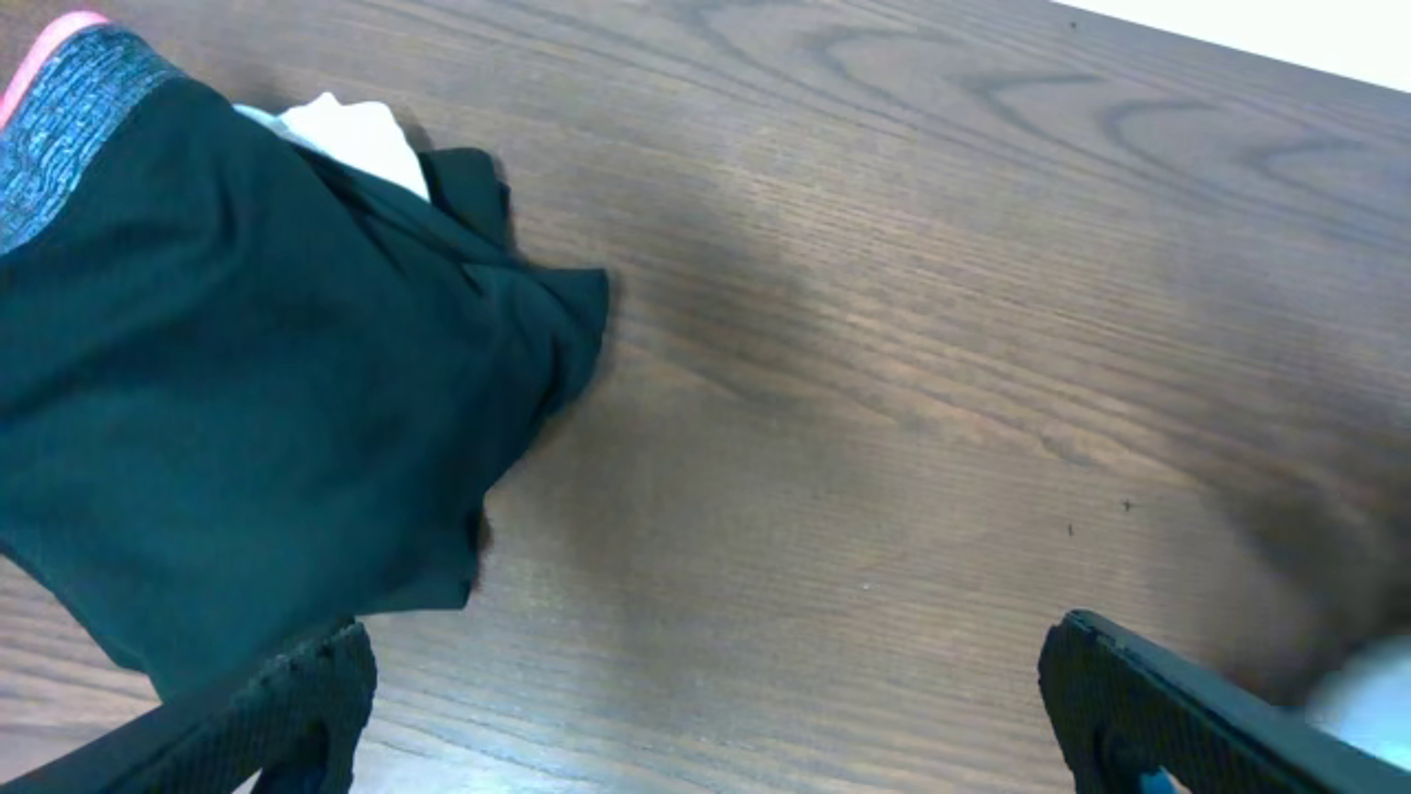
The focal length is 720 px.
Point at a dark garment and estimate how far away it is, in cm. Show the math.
Pixel: (296, 356)
Endpoints: (105, 650), (367, 178)
Size in the image = √((367 - 105)² + (650 - 178)²) = 540 px
Physical size ≈ 19.5 cm
Distance from the camera = focal length × physical size / size in the image = 720 × 19.5 / 540 = 26.0 cm
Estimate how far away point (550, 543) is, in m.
0.324
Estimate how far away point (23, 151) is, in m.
0.247
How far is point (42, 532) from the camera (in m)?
0.212
